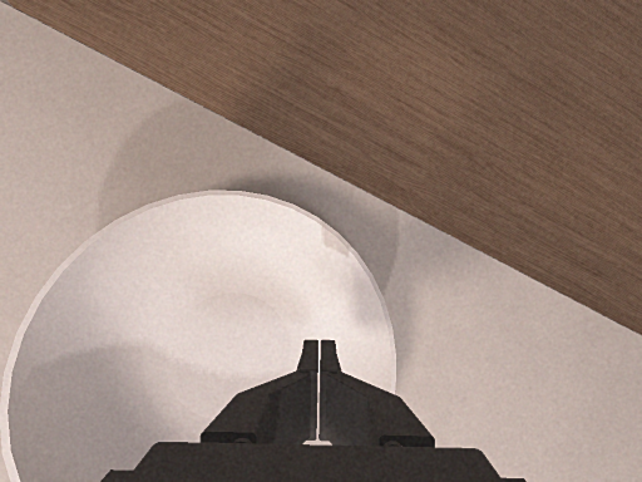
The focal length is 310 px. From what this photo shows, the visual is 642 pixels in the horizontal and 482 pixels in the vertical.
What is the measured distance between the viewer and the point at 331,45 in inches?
44.36

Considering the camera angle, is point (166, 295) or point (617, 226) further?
point (617, 226)

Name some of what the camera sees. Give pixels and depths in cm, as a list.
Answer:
- bowl (179, 330): 19.4 cm

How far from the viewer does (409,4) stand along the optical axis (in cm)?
127.6

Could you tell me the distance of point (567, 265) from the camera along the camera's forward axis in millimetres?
1161

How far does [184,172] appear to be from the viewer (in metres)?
0.221

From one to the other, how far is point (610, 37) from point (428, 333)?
224.6 cm

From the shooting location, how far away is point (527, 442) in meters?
0.238

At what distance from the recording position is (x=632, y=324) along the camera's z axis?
3.848 ft

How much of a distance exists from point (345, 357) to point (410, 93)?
47.29 inches

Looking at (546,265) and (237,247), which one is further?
(546,265)

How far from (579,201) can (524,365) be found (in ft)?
4.485

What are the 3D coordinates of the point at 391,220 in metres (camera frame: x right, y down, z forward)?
(0.059, -0.017, 0.254)

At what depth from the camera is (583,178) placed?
1.291 m

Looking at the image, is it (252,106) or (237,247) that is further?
(252,106)

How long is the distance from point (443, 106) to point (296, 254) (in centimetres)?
122.3

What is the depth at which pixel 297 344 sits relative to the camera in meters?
0.209

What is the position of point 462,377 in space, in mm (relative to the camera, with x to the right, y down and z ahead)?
(109, 105, 237)
